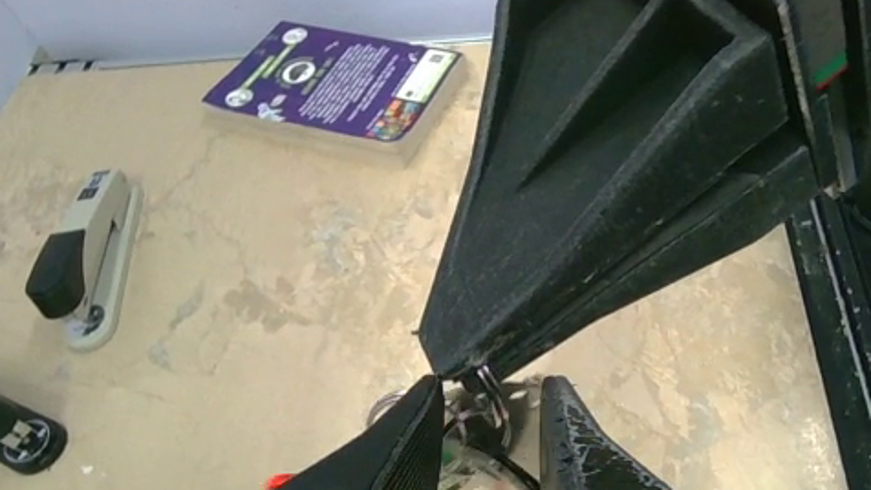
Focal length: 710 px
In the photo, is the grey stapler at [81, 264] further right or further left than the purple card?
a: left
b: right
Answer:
a
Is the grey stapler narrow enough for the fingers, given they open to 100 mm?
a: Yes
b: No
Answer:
a
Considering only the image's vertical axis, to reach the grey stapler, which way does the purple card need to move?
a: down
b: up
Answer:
a
